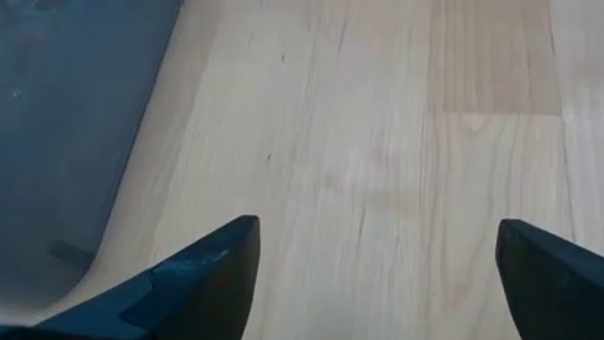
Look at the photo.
what is distance of the grey tray near [18, 141] to the camera
In cm, please. Tell me briefly.
Estimated at 13.3 centimetres.
What's the camera depth reading for the surface at [86, 244] in cm? Answer in a sentence.
It's roughly 16.8 centimetres from the lens.
Along the viewing direction, how far away is the surface at [395, 67] in cm? Tell me briefly.
Looks like 18.4 centimetres.
Given the surface at [314, 146] and the surface at [488, 243], return the one closer to the camera. Tell me briefly.
The surface at [488, 243], I think.
how far away is the surface at [521, 270] from the camera in this shot
In cm, please. Answer in a sentence.
It's roughly 9.1 centimetres from the lens.
